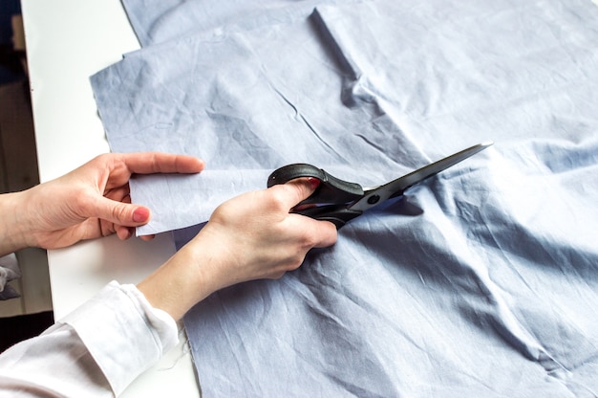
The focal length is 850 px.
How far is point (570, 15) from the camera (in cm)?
98.9
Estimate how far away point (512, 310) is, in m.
0.733
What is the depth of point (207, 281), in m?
0.736
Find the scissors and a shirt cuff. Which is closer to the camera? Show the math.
Scissors: pixel (353, 194), depth ~ 77.1 cm
Shirt cuff: pixel (123, 332), depth ~ 70.1 cm
Depths: 70.1 < 77.1
Closer: shirt cuff
